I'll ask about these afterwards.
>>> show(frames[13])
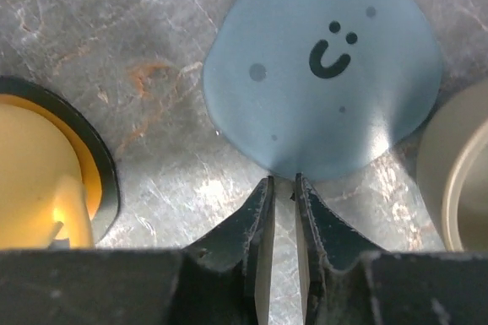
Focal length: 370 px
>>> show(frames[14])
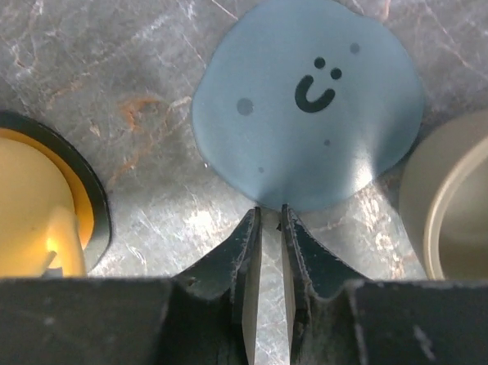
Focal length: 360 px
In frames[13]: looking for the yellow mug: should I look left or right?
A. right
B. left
B
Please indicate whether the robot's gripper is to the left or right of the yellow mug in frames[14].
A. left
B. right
B
